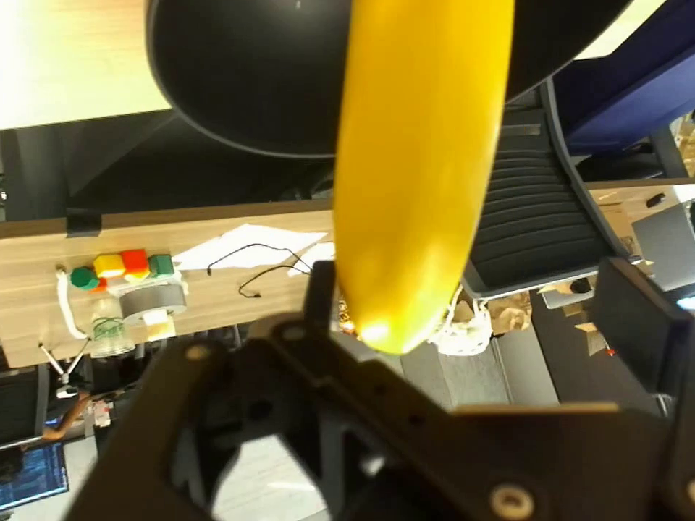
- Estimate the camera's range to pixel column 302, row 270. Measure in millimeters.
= 1460
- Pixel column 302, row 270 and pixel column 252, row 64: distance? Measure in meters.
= 1.248
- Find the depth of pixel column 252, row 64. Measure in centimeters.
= 22.0
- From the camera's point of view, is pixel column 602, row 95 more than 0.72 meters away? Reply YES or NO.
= YES.
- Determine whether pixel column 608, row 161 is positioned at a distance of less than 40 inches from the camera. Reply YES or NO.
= NO.
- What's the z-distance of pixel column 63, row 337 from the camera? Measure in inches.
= 62.6
